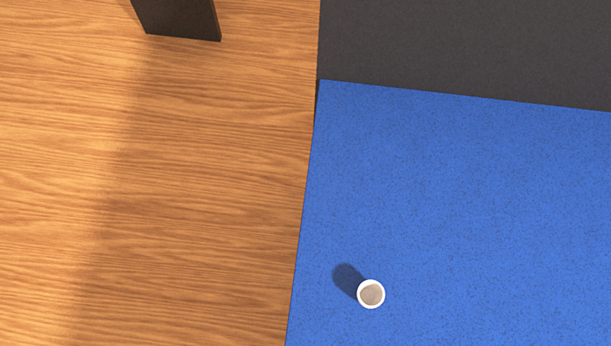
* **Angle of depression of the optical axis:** 70°
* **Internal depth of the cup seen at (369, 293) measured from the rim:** 52 millimetres
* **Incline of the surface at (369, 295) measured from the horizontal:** 1°
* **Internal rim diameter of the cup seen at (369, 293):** 48 millimetres
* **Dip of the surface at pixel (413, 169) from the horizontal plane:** 0°
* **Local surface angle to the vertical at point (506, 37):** 0°
